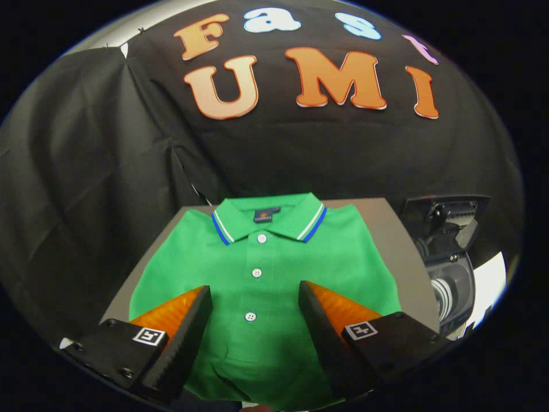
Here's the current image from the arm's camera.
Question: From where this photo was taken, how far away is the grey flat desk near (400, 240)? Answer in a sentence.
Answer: The distance from the camera to the grey flat desk near (400, 240) comes out to 22.4 cm.

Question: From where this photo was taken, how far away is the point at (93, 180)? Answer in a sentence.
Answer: The distance from the camera to the point at (93, 180) comes out to 48.6 cm.

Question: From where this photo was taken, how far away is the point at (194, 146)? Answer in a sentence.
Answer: The distance from the camera to the point at (194, 146) comes out to 88.4 cm.

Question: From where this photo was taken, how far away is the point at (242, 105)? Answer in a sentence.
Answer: The distance from the camera to the point at (242, 105) comes out to 69.9 cm.

